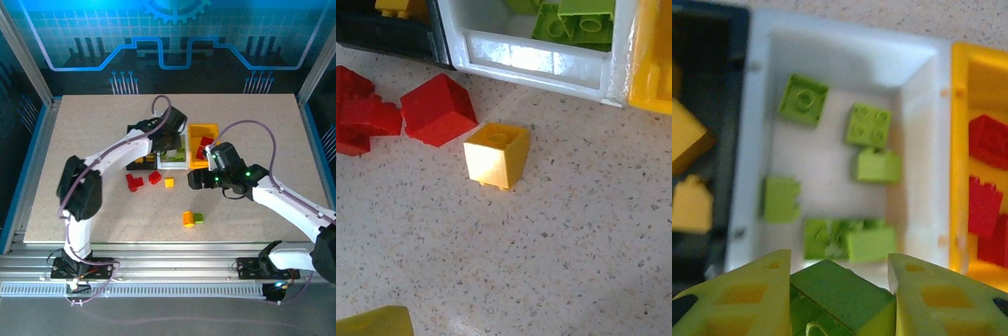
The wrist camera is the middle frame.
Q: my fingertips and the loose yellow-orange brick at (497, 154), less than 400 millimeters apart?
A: yes
